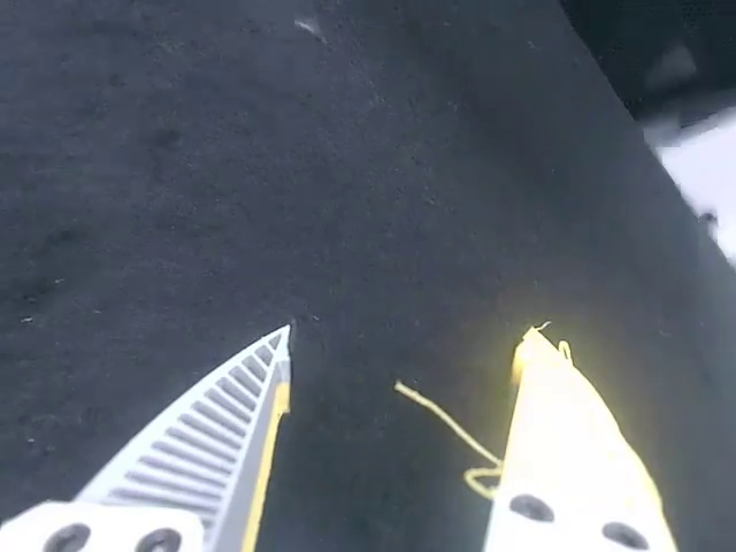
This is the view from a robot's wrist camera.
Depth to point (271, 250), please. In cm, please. 19.7 centimetres
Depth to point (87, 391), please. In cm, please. 15.6 centimetres
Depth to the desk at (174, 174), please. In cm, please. 18.8 centimetres
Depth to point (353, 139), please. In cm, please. 23.2 centimetres
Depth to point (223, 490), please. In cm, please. 8.4 centimetres
